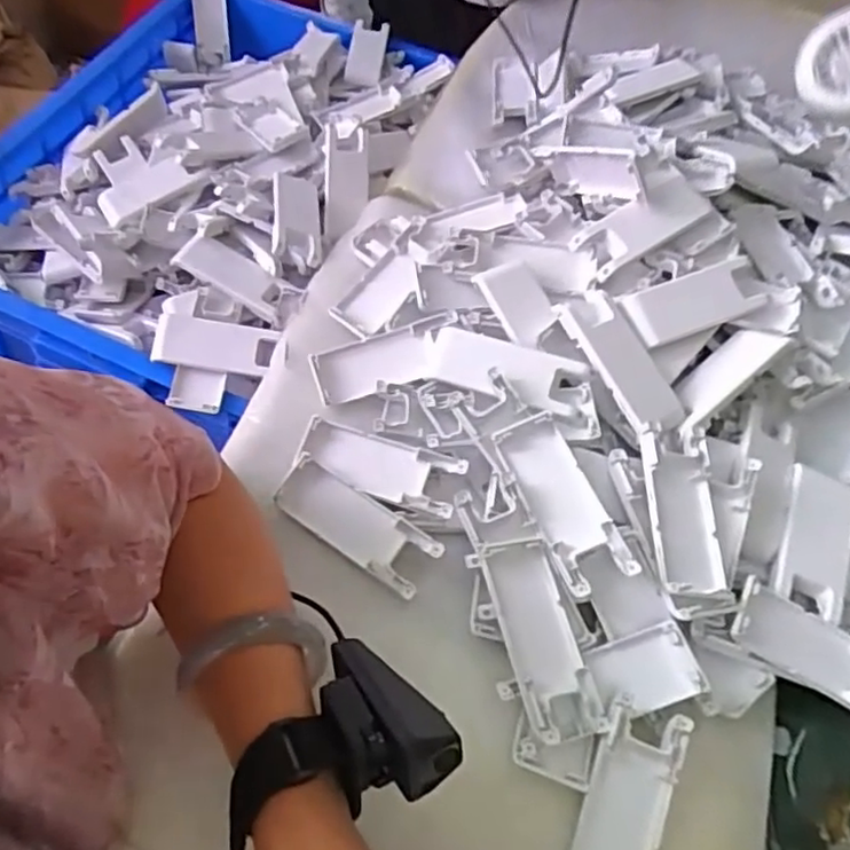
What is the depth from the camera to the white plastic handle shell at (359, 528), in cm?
44.9
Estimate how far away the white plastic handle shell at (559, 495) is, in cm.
42.7
